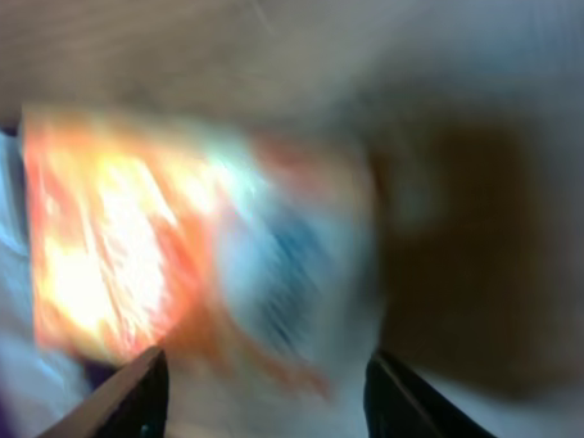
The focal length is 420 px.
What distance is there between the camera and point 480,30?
8.5cm

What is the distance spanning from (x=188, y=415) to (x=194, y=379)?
0.013 meters

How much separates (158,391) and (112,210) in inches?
1.65

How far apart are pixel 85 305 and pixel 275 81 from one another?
0.225ft

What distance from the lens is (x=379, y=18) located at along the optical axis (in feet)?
0.295

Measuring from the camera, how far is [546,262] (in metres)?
0.089

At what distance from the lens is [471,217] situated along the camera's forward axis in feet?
0.300

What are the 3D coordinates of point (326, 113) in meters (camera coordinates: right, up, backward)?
(0.008, 0.024, -0.097)

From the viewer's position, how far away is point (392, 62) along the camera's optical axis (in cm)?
9.1

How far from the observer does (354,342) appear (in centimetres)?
10.5

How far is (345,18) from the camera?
9.2 cm

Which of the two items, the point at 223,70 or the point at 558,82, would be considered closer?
the point at 558,82

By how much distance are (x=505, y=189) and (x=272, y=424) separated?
86 mm

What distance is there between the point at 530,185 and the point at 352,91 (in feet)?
0.137

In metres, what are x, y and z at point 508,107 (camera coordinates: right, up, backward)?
(0.043, 0.022, -0.086)

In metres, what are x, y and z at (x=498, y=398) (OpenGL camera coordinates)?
(0.047, -0.041, -0.097)

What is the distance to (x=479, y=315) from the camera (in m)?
0.095

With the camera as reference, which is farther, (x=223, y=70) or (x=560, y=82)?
(x=223, y=70)

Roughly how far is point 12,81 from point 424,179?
12.8 cm

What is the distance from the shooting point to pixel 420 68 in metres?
0.089
